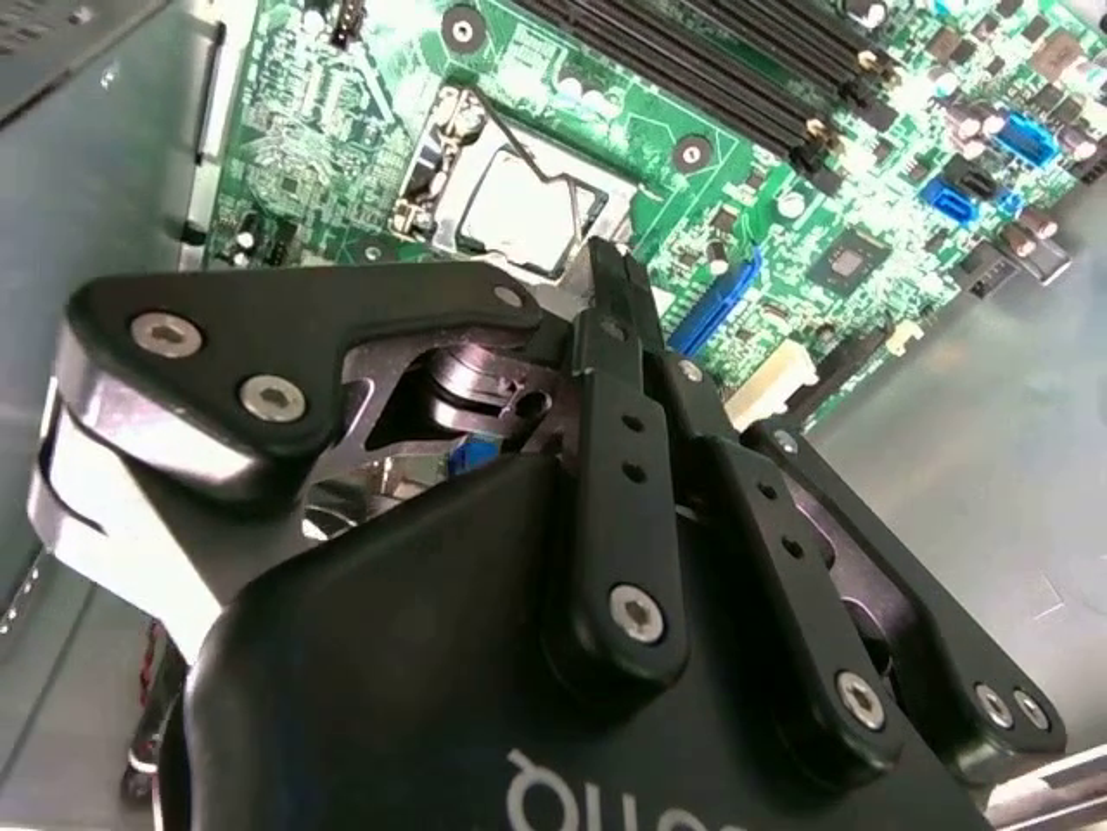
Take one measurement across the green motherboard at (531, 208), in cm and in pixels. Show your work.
Real span ≈ 27.2 cm
Opposite edges: (215, 208), (1049, 208)
Span in the image = 1049 − 215 = 834 px
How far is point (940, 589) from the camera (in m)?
0.109
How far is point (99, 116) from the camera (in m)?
0.125
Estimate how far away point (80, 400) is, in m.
0.071
